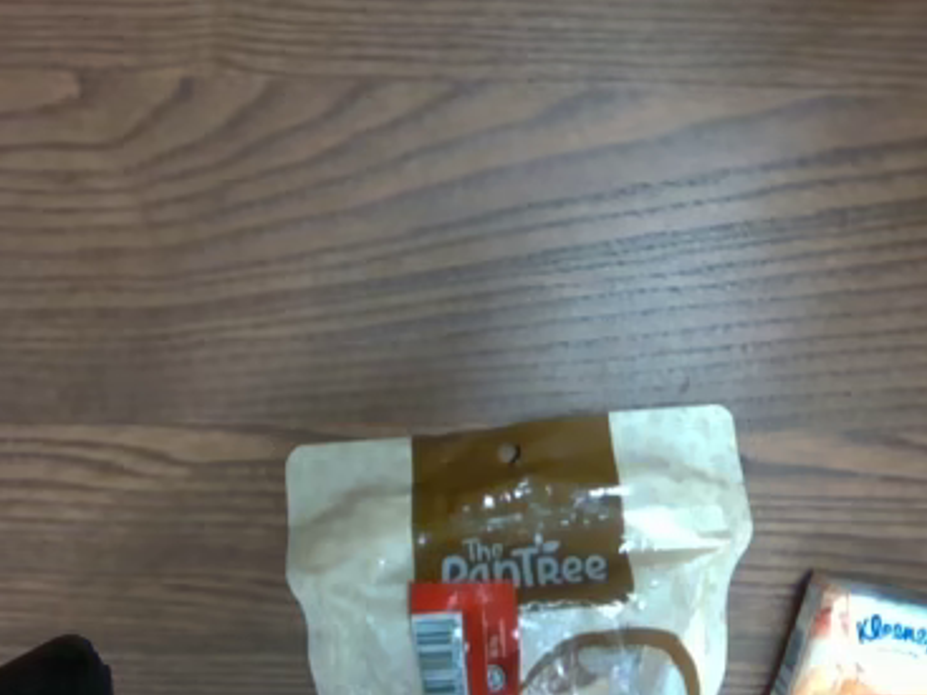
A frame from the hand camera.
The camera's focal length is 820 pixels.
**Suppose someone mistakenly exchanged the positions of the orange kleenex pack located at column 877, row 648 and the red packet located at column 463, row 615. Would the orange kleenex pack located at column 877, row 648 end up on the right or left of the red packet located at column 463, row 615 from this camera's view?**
left

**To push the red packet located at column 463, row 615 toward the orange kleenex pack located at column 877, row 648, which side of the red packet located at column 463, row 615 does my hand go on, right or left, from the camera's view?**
left

